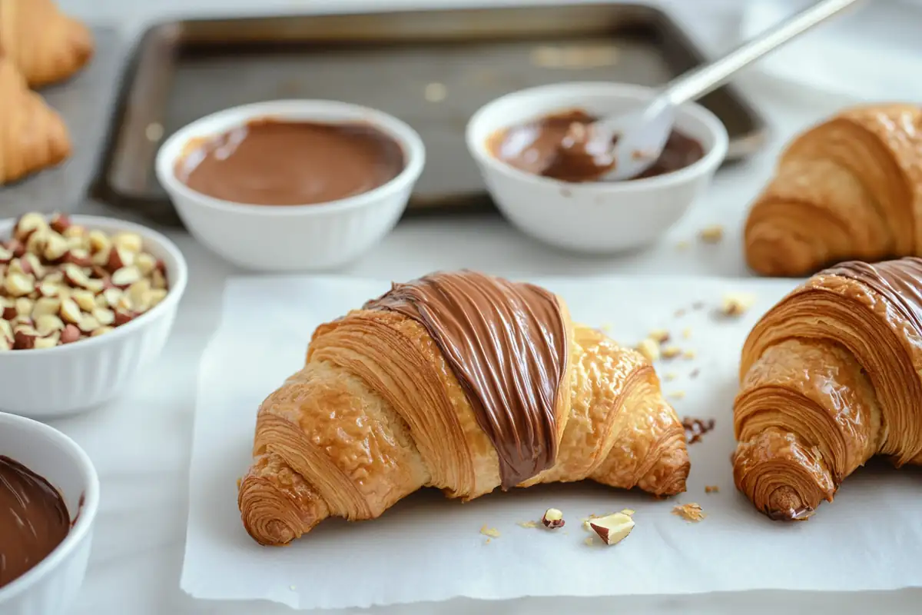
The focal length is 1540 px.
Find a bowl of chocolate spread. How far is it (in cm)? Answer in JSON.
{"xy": [292, 181], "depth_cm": 63.6}
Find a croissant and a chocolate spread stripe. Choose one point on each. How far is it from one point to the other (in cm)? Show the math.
Croissant: at (456, 407), depth ~ 49.3 cm
Chocolate spread stripe: at (496, 357), depth ~ 49.8 cm
Offset in the image plane ~ 2.1 cm
Depth offset = 49.8 - 49.3 = 0.5 cm
Straight-line distance = sqrt(offset in the image plane**2 + depth offset**2) = sqrt(2.1**2 + 0.5**2) = 2.2 cm
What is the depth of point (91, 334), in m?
0.537
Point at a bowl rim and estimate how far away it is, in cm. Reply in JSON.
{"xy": [300, 114], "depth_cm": 67.7}
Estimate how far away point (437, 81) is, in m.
0.777
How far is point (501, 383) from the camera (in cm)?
49.5
